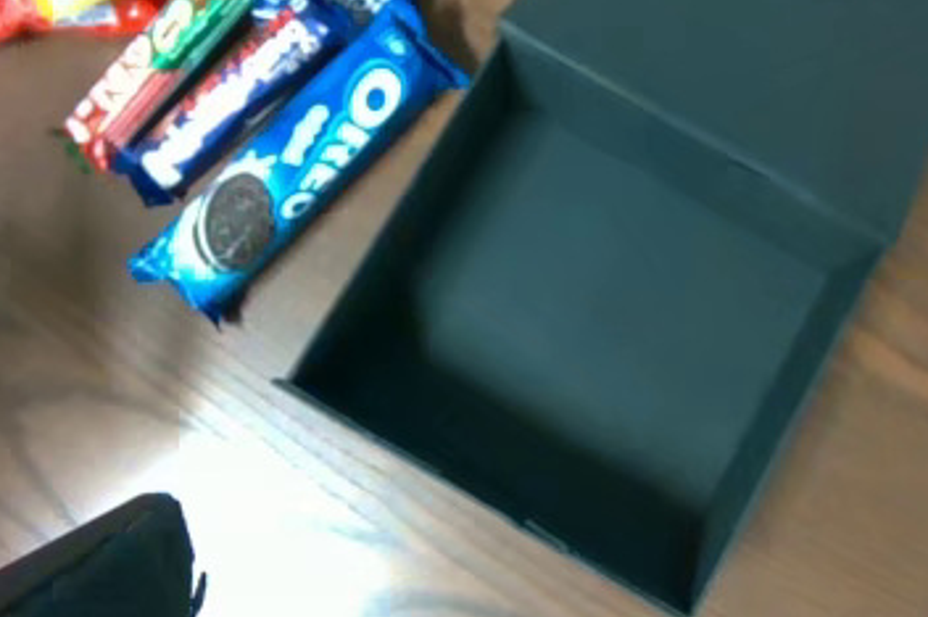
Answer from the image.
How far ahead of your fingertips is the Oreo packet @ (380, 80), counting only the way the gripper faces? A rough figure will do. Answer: 339 mm
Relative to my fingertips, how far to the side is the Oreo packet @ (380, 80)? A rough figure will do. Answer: Left: 106 mm
